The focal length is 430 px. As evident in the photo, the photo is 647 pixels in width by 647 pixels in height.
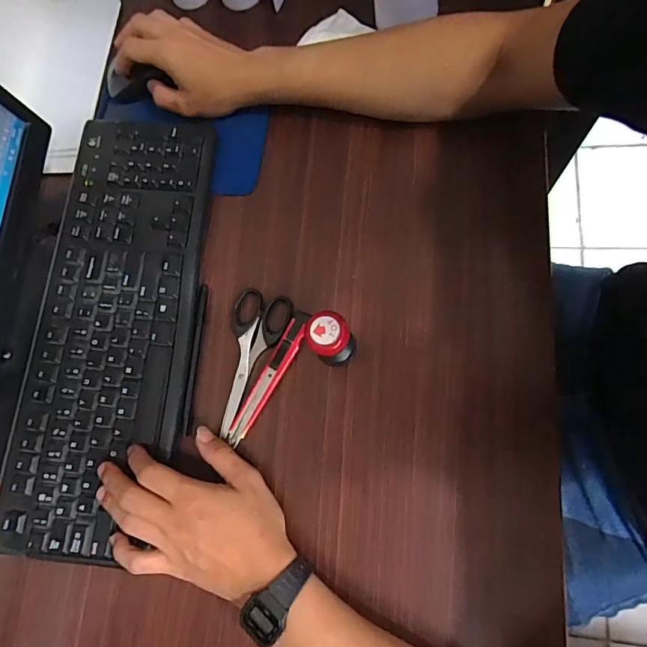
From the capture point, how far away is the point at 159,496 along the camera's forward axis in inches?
13.77

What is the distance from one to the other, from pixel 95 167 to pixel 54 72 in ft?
0.612

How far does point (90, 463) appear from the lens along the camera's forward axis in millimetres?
393

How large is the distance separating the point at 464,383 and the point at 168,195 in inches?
13.99

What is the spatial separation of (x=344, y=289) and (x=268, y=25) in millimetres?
373

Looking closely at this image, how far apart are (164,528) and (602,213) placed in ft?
4.018

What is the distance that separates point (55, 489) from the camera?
38.9 cm

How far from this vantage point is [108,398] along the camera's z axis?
40.6cm

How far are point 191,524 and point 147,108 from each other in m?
0.434

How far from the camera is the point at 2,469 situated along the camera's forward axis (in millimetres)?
406

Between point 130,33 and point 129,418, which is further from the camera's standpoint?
point 130,33

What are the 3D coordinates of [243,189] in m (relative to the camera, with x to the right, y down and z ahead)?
(-0.085, -0.144, 0.463)

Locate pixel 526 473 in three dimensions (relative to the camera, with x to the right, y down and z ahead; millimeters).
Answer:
(216, 160, 460)

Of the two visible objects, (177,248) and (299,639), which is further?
(177,248)

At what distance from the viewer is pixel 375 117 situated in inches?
17.75

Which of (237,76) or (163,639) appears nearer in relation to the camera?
(163,639)

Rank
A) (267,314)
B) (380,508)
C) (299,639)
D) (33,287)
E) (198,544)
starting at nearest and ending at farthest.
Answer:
(299,639) < (198,544) < (380,508) < (267,314) < (33,287)

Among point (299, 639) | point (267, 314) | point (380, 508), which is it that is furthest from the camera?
point (267, 314)

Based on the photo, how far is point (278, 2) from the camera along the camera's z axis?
51.9cm

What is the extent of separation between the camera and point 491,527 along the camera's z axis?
0.410m

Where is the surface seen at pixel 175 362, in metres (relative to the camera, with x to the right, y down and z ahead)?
(-0.143, 0.037, 0.417)

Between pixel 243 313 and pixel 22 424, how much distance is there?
0.230 meters

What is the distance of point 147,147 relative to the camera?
46.3 cm
